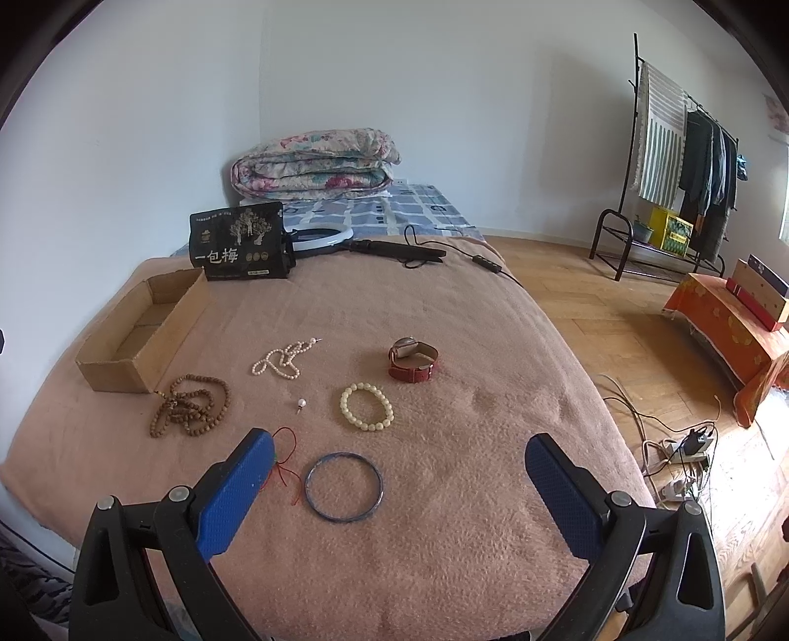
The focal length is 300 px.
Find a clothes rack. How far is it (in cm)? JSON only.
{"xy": [623, 234], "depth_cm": 143.2}
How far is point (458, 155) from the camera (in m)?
1.511
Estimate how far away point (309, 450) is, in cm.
27.4
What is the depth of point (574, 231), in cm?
179.6
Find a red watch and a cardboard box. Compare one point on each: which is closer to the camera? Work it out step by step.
Red watch: pixel (407, 345), depth ≈ 37.4 cm
Cardboard box: pixel (160, 305), depth ≈ 47.0 cm
Compare the depths: 37.4 < 47.0
Closer: red watch
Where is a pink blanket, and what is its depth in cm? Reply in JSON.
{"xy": [461, 555], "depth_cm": 19.5}
